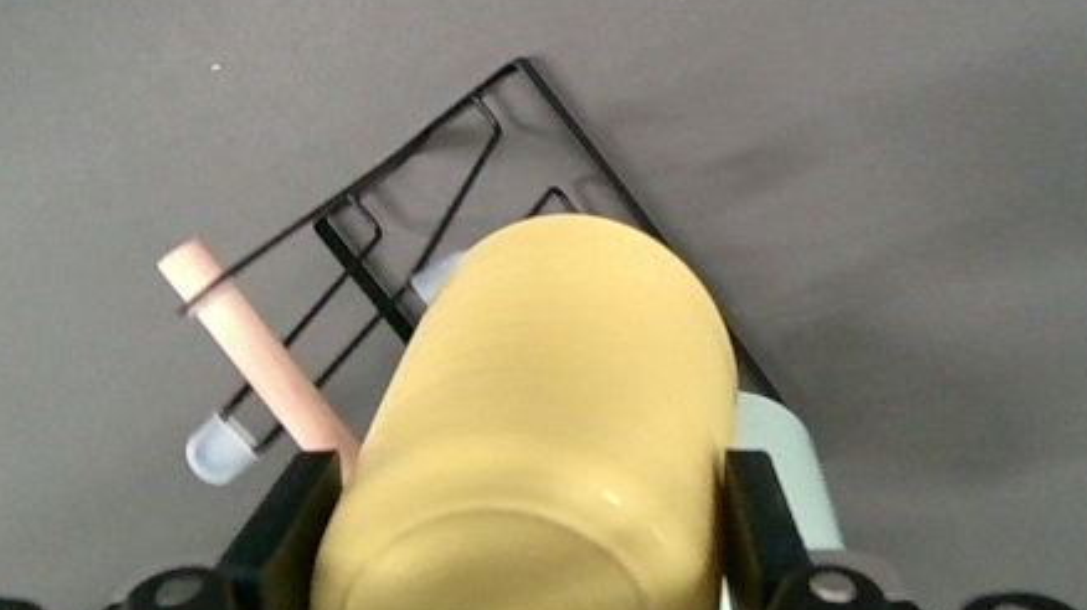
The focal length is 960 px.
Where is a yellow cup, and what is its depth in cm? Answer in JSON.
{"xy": [514, 574], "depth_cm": 12.0}
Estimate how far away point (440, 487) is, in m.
0.122
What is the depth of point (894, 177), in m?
0.399
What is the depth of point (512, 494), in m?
0.119
